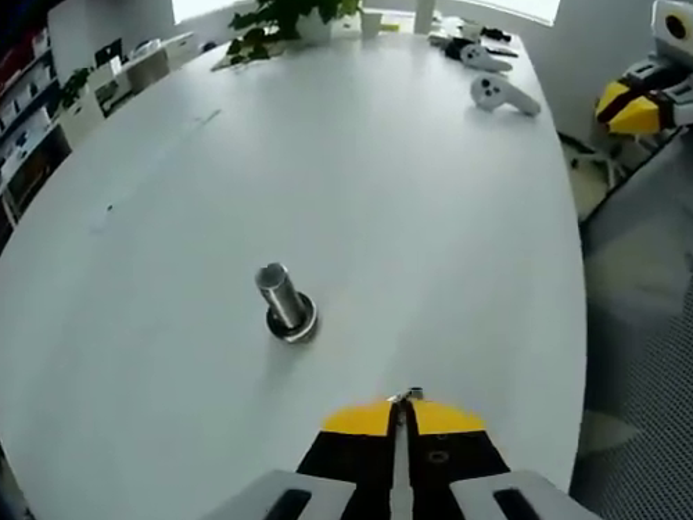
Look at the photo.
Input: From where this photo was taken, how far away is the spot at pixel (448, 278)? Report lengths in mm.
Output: 225
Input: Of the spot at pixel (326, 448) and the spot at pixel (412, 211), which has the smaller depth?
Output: spot at pixel (326, 448)
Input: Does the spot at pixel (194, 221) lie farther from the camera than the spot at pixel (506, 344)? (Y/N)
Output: Y.
